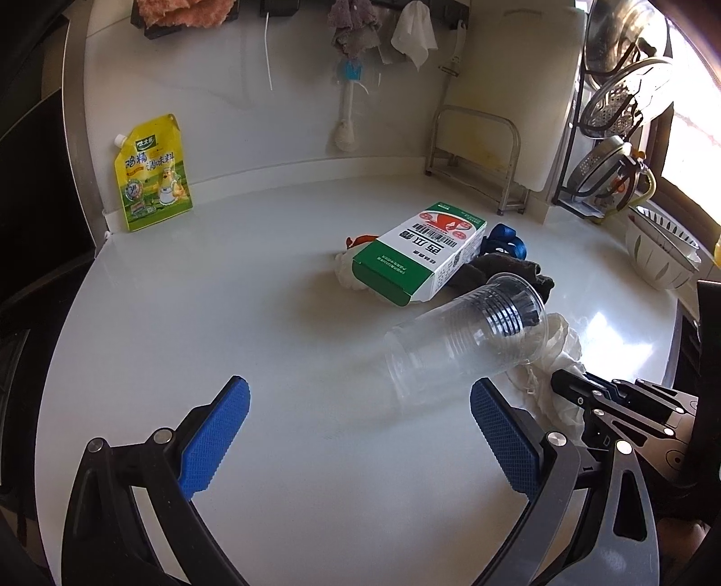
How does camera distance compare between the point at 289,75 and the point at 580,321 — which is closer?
the point at 580,321

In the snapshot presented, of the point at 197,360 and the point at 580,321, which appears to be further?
the point at 580,321

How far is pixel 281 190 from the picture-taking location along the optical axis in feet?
1.449

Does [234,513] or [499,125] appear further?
[499,125]

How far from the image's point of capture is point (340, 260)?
246 mm

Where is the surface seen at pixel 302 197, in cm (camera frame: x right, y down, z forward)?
(-9.5, -16.9, 41.8)

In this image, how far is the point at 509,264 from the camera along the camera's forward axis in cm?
20.7

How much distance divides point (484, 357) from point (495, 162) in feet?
1.304

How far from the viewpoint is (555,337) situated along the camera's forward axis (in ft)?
0.572

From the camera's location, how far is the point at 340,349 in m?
0.200

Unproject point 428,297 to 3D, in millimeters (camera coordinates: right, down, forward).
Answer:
(47, -3, 189)

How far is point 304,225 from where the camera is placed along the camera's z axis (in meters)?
0.340

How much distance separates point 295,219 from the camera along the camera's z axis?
353 mm

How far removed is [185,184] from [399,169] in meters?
0.422

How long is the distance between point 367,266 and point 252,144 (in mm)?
372

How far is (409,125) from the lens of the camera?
47.9 centimetres

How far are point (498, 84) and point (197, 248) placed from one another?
54.8 cm

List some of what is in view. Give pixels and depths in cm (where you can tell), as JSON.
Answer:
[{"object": "yellow seasoning pouch", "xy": [153, 173], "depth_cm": 31.8}, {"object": "clear plastic cup", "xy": [460, 343]}, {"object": "white bowl", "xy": [663, 257]}, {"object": "white counter", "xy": [271, 315], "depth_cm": 22.0}, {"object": "metal rack", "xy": [478, 153], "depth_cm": 42.2}]
